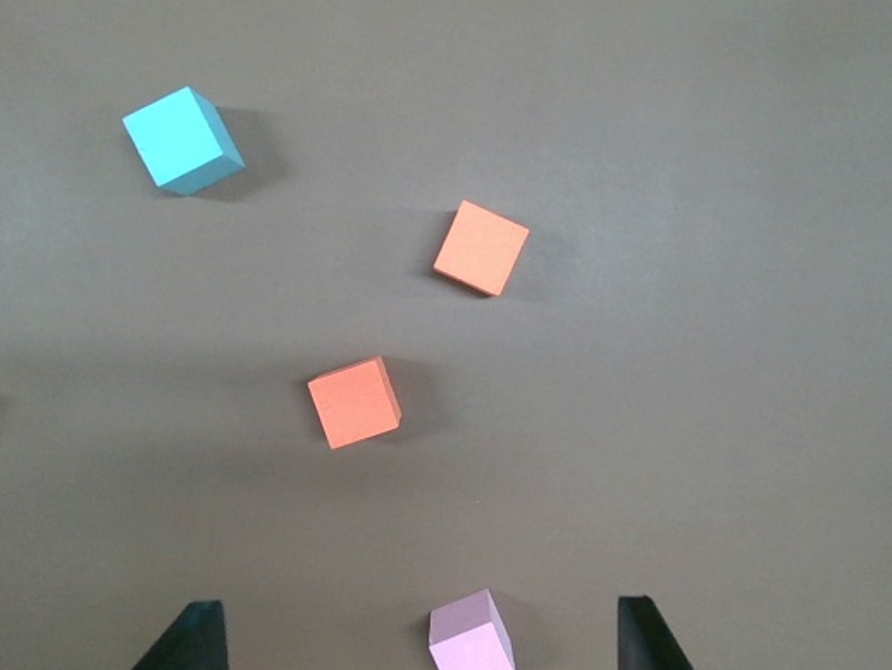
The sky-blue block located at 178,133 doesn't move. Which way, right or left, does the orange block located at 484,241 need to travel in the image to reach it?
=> Left
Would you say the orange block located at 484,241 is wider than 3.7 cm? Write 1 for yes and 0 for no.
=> 1
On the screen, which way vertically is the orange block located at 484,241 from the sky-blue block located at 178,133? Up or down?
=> Down
